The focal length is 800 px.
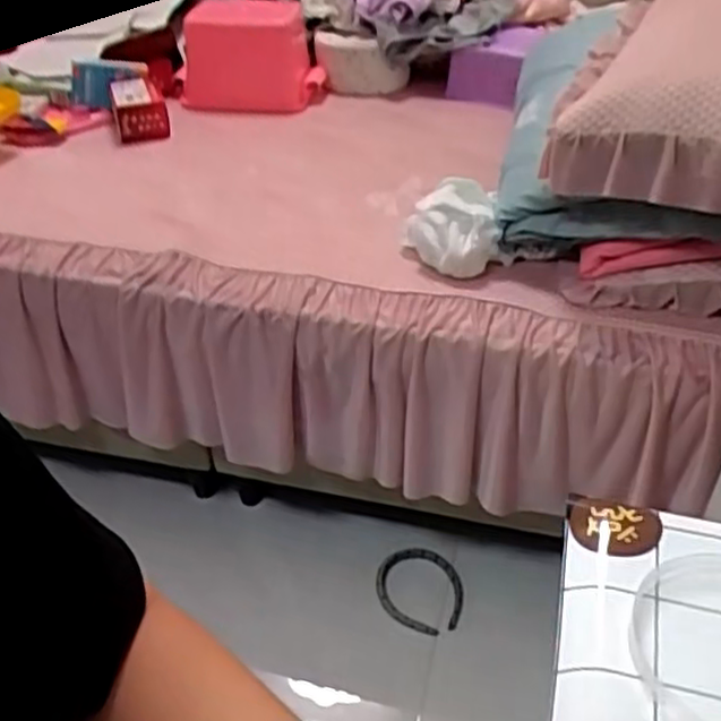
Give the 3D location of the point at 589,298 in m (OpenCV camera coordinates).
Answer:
(0.298, -0.081, 1.049)

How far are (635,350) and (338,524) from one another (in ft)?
2.128

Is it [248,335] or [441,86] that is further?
[441,86]

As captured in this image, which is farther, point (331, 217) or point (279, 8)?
point (279, 8)

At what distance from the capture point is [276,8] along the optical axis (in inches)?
61.19

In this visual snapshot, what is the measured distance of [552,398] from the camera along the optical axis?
3.352ft

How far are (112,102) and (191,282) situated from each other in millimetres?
583

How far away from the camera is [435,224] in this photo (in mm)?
1083

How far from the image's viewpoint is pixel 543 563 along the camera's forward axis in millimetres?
1309

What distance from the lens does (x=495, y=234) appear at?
107.5 centimetres

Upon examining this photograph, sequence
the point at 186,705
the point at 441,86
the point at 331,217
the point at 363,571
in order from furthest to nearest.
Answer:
1. the point at 441,86
2. the point at 363,571
3. the point at 331,217
4. the point at 186,705

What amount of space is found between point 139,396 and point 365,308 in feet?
1.366

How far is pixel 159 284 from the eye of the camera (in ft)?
3.627

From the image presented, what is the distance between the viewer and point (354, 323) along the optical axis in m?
1.042

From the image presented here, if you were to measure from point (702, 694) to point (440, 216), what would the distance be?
0.796 meters

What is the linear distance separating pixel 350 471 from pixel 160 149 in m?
0.698

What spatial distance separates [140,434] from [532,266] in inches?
25.75

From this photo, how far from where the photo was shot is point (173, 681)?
351 millimetres

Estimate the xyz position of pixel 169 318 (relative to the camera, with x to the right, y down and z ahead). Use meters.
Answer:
(-0.270, -0.059, 1.125)

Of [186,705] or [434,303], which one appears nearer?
[186,705]

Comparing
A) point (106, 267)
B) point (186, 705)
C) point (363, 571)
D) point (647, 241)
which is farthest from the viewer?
point (363, 571)

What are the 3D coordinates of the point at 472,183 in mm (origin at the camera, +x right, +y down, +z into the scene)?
(159, -250, 1136)

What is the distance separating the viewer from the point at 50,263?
3.789 feet
